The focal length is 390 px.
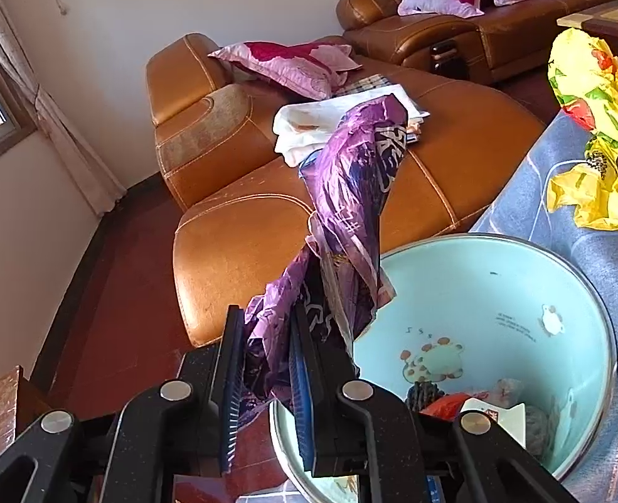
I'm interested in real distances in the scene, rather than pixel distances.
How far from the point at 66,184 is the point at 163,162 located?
136.9cm

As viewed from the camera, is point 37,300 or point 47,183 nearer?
point 37,300

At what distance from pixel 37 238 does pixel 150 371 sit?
3.209ft

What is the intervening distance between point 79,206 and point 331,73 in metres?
1.650

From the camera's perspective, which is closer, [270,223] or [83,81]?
[270,223]

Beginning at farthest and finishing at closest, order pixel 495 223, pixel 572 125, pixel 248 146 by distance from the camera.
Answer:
pixel 248 146
pixel 495 223
pixel 572 125

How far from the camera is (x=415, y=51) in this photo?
5.028ft

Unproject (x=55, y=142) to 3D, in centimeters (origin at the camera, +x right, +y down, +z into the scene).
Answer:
(-150.6, -63.8, 188.9)

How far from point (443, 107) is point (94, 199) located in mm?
2098

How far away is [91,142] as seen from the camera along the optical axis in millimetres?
2202

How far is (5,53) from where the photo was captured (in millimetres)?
1485

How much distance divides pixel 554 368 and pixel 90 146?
249.2cm

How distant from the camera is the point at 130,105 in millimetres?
2168

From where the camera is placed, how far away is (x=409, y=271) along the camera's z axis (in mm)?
303

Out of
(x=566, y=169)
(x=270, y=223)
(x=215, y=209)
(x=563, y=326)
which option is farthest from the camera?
(x=215, y=209)

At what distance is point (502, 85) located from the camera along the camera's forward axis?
1.726 metres

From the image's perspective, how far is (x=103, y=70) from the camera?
6.568ft

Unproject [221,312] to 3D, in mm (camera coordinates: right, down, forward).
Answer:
(-174, 125, 765)

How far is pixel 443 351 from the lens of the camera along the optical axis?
356 millimetres

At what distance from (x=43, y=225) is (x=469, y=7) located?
2502mm

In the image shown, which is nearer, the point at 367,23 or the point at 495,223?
the point at 495,223

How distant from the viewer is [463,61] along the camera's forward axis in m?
1.580

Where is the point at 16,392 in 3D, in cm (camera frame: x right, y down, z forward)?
(-57.7, 30.5, 58.2)
